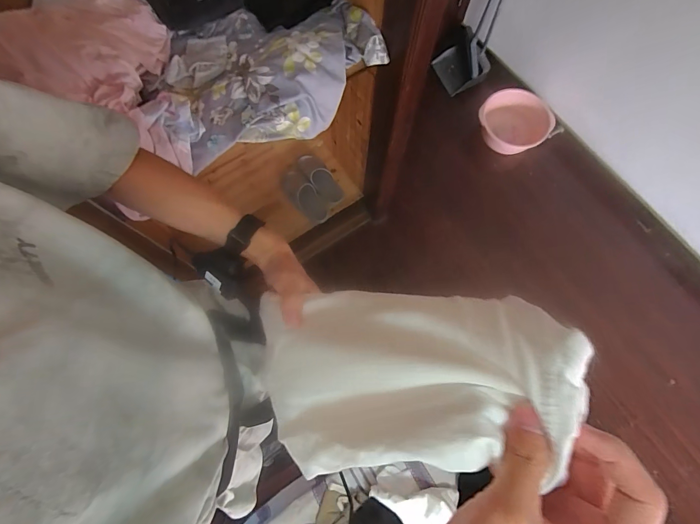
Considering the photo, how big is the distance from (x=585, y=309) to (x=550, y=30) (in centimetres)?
125.6

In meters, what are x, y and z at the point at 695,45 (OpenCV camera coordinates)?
(1.379, -0.865, 1.454)

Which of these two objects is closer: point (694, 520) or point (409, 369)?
point (409, 369)

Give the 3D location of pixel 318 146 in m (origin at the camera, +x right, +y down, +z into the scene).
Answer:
(-0.144, -0.517, 1.586)

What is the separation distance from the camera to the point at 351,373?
274 millimetres

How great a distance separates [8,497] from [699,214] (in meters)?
2.309

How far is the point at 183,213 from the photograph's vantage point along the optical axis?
0.421m

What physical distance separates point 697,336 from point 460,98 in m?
1.434

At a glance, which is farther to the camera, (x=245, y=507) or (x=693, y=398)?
(x=693, y=398)

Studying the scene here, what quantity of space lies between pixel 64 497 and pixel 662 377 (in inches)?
72.35

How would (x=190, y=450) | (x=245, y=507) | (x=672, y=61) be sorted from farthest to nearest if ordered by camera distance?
1. (x=672, y=61)
2. (x=245, y=507)
3. (x=190, y=450)

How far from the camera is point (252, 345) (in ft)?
1.832

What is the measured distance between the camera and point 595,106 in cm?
176.6

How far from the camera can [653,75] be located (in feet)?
5.217

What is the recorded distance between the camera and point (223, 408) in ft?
1.472

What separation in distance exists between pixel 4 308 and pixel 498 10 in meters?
2.014

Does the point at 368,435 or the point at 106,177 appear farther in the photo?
the point at 106,177

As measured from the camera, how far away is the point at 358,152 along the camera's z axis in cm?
131.3

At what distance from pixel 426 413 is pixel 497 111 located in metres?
1.753

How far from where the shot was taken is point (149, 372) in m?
0.313

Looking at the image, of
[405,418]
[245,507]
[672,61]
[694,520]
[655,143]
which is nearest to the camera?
[405,418]

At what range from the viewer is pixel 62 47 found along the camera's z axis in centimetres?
65.5

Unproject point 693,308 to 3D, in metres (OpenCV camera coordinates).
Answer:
(1.396, 0.191, 1.496)
